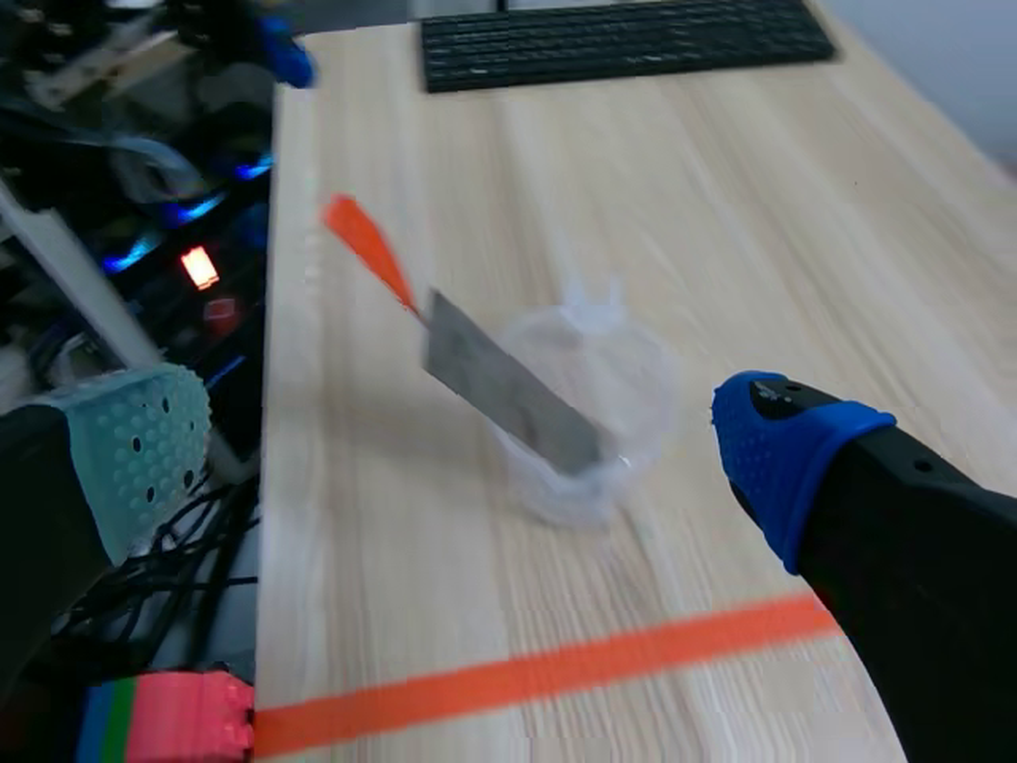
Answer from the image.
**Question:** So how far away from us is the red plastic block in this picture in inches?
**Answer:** 10.1 in

